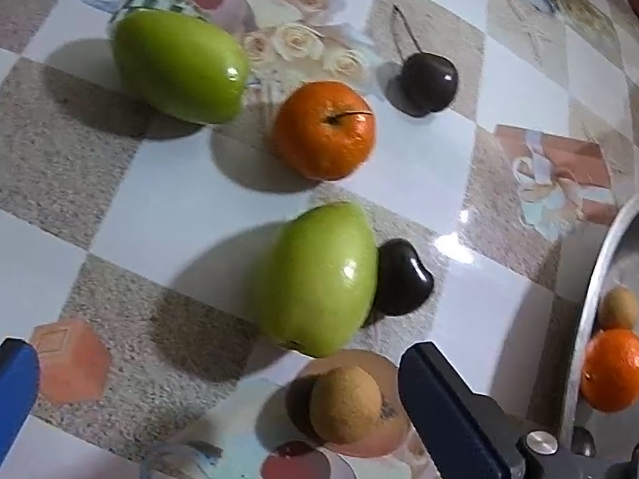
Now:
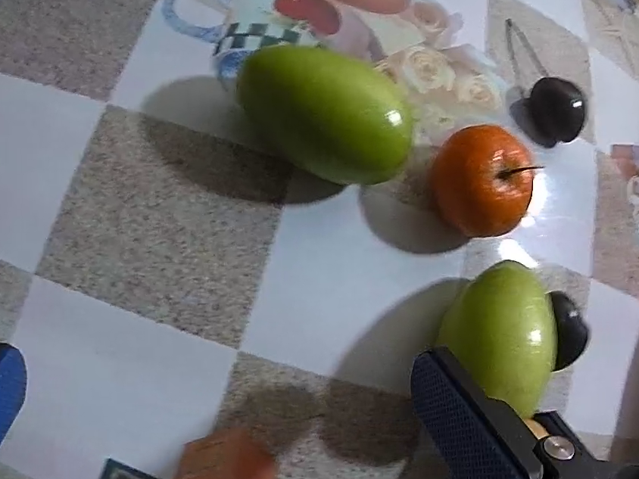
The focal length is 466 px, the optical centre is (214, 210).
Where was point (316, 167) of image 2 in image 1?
[169, 109]
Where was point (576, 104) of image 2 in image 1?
[447, 77]
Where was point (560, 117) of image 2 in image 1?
[428, 89]
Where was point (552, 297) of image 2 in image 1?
[391, 240]
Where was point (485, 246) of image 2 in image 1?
[330, 193]
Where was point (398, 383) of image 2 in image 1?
[230, 303]
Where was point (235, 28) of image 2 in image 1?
[131, 2]
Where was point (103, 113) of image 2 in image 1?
[15, 63]
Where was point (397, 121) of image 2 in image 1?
[234, 73]
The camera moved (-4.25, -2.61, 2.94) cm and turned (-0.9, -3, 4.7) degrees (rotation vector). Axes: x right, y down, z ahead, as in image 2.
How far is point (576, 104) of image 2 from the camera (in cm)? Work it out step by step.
In image 1: (447, 77)
Lens distortion: too large to triangulate
Depth ≈ 14.1 cm
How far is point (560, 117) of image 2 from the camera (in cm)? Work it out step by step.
In image 1: (428, 89)
Lens distortion: too large to triangulate
Depth ≈ 14.4 cm
